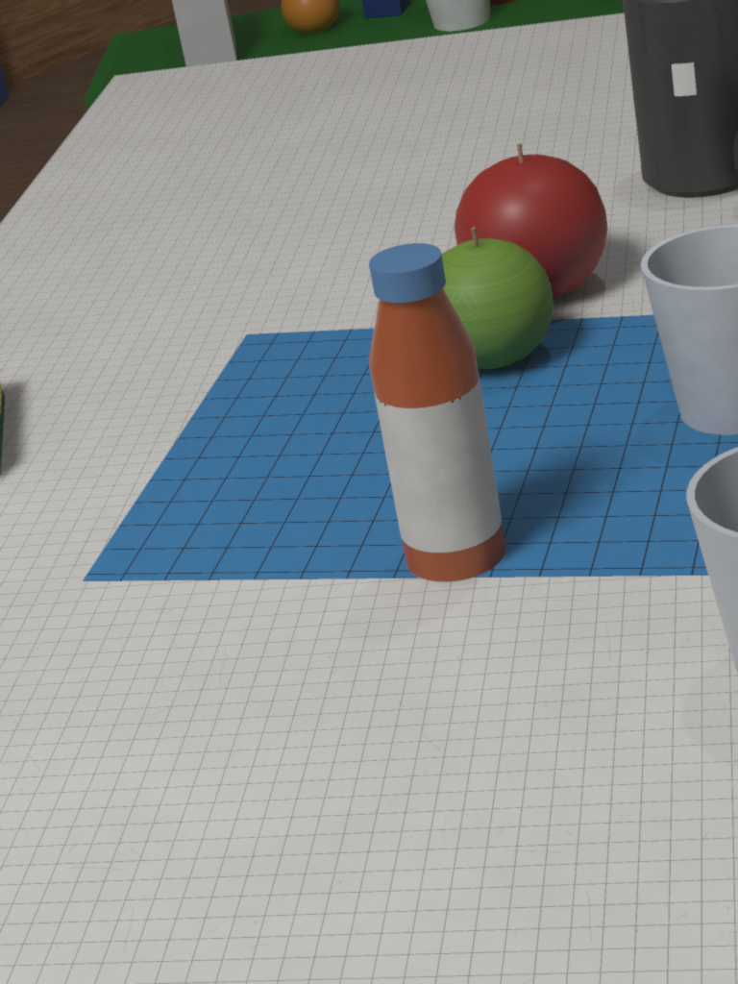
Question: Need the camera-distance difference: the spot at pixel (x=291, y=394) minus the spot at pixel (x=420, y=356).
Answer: 24 cm

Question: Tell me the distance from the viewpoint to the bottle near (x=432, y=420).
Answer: 83 cm

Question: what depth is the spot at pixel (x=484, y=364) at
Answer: 103 cm

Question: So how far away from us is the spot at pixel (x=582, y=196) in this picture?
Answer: 108 cm

